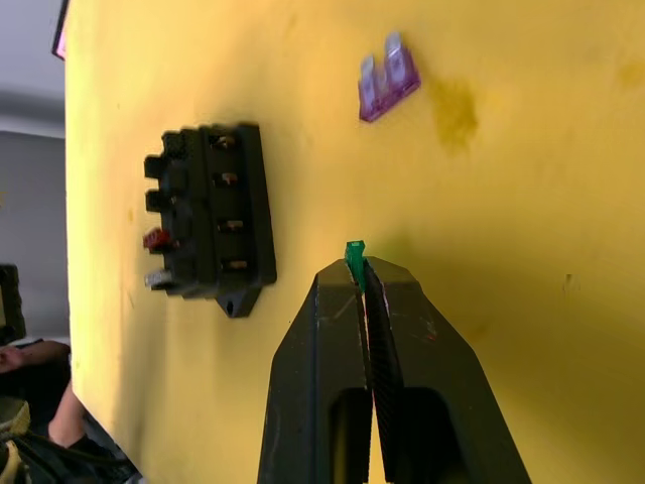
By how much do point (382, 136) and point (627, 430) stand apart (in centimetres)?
8.5

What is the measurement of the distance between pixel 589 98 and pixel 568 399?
58mm

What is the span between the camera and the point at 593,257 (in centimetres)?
7.1

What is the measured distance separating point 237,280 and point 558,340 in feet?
0.348

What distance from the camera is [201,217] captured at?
0.474ft

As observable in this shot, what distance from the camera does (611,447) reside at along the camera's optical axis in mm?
70

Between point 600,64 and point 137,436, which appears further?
point 137,436

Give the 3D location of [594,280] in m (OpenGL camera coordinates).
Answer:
(0.050, -0.008, -0.071)

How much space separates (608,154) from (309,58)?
103 millimetres

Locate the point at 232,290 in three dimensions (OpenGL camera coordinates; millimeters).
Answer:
(-35, -21, -156)

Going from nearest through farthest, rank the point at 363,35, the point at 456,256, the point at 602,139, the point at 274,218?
the point at 602,139, the point at 456,256, the point at 363,35, the point at 274,218

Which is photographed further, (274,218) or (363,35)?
(274,218)

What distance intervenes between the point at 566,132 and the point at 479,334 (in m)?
0.045

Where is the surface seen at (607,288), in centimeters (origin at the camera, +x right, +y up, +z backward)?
(5.2, -0.9, -7.0)

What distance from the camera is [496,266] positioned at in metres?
0.085

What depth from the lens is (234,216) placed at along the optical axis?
5.92 inches

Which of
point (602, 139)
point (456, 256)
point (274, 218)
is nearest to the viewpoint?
point (602, 139)

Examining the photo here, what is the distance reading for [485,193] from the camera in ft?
0.286

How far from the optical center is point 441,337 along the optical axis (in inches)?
2.72

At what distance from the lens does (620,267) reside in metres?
0.068

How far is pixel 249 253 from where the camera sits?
15.2 centimetres

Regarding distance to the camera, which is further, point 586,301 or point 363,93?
point 363,93

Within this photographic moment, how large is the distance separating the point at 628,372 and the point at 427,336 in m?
0.037
